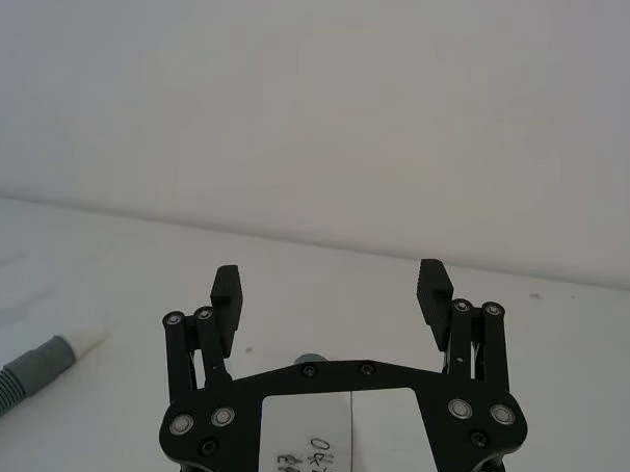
### Could you check which is nearer to the camera, pixel (621, 332) or pixel (611, 437)? Reply in plain English.
It looks like pixel (611, 437) is nearer.

### closest to cam between pixel (207, 139) and the smooth grey collar near (48, 361)? Reply in plain English.
The smooth grey collar near (48, 361) is nearer the lens.

### How far into the scene is pixel (93, 115), counting from the camera? Reply in plain English.
484 mm from the camera.

### Where along the depth axis is pixel (486, 128), counting from the camera? Reply in plain English.
Estimated at 400 mm.

### Distance of pixel (335, 22) from the lens? Reply in plain English.
Maybe 381 mm.

